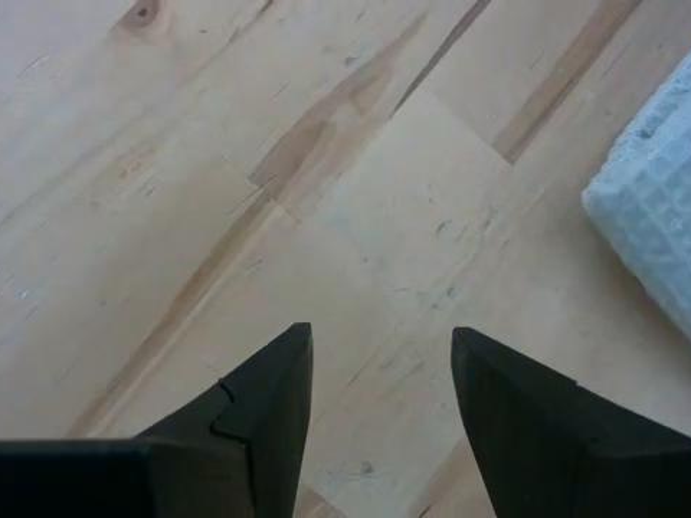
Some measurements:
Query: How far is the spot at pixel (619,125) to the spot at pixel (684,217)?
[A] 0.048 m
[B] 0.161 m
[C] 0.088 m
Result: A
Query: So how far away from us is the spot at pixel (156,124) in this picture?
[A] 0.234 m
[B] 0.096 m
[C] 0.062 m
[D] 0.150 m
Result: D
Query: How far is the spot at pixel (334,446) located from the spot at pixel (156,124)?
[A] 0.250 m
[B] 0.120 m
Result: B
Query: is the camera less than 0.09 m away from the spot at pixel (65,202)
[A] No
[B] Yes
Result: A
